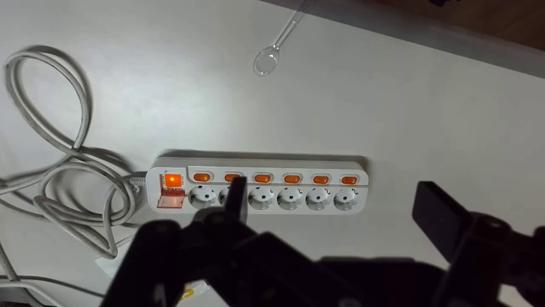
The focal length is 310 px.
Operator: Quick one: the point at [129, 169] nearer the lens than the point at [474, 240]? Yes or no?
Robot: No
